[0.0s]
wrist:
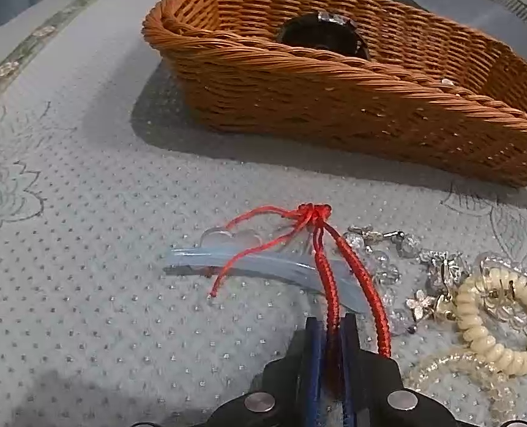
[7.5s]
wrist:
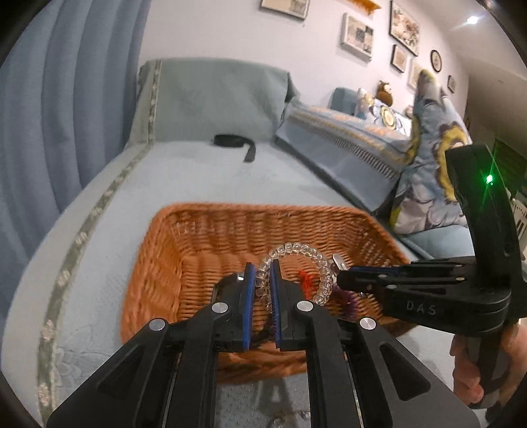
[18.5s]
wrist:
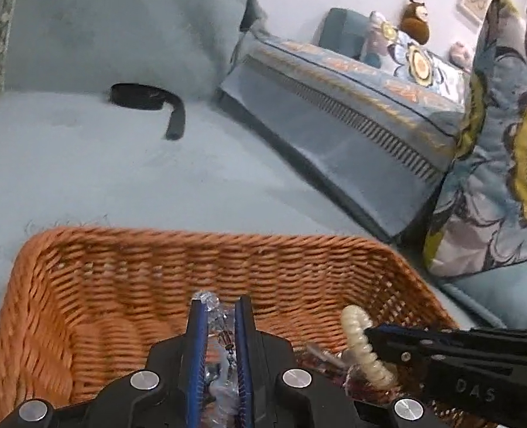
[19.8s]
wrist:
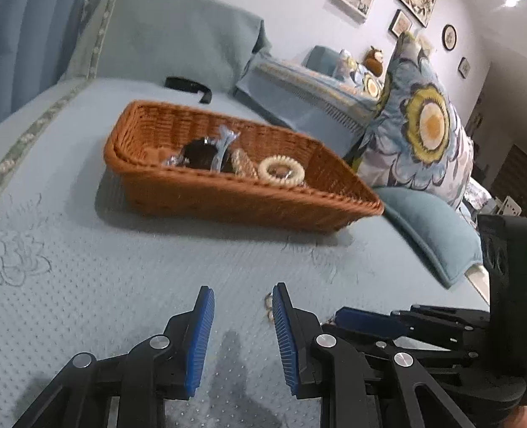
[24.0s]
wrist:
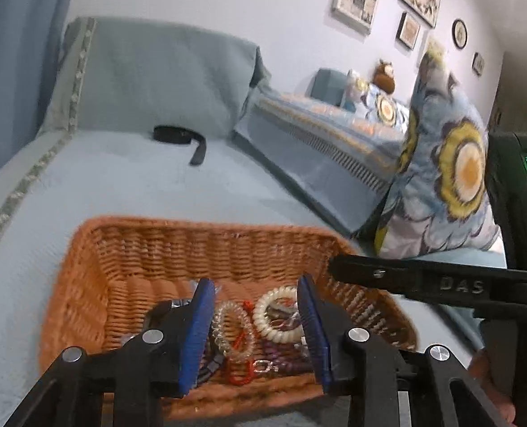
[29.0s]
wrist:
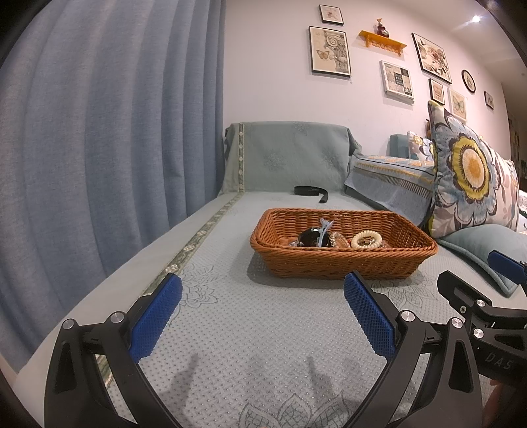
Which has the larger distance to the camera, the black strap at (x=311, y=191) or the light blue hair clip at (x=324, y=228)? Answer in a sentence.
The black strap, it's more distant.
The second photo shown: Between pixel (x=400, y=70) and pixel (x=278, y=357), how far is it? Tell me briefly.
Looks like 208.5 centimetres.
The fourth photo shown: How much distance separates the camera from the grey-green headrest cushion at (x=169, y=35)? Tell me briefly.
82.9 centimetres or so.
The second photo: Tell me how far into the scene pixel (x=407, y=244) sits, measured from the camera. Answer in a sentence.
The depth is 36.8 centimetres.
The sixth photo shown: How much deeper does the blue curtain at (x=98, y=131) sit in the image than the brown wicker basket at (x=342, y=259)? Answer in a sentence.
I'd say 7.8 centimetres.
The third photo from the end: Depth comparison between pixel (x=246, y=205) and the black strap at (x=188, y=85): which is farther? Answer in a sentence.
The black strap at (x=188, y=85) is further away.
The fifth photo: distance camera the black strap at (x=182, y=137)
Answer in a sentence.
Its depth is about 87.1 centimetres.
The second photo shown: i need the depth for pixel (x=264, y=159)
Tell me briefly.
Somewhere near 69.3 centimetres.
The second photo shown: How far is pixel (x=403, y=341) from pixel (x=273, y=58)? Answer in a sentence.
They're about 134.2 centimetres apart.
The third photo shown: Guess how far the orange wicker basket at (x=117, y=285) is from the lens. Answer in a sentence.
The orange wicker basket at (x=117, y=285) sits about 22.7 centimetres away.
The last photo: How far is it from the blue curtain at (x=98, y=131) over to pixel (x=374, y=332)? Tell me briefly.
56.4 centimetres or so.
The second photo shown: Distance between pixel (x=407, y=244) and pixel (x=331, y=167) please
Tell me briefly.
35.2 centimetres or so.
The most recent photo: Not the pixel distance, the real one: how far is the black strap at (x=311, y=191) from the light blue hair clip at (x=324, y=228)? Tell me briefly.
~80.1 centimetres
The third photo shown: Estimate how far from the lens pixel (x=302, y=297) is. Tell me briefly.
About 28.5 centimetres from the camera.
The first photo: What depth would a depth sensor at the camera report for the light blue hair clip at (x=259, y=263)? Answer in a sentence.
That's 13.9 centimetres.
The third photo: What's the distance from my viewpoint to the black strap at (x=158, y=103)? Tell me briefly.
Roughly 83.2 centimetres from the viewpoint.
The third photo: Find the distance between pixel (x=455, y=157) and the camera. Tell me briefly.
Approximately 43.7 centimetres.
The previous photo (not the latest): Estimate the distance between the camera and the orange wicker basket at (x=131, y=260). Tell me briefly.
25.7 centimetres, roughly.
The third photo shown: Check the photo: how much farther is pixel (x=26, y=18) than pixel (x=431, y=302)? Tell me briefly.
42.1 centimetres behind.
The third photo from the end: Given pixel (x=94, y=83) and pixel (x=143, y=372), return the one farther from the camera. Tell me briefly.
Pixel (x=94, y=83), by depth.
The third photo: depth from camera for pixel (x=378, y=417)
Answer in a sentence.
Its depth is about 7.1 centimetres.
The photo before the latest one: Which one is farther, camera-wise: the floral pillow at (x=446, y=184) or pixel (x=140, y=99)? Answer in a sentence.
Pixel (x=140, y=99) is deeper.
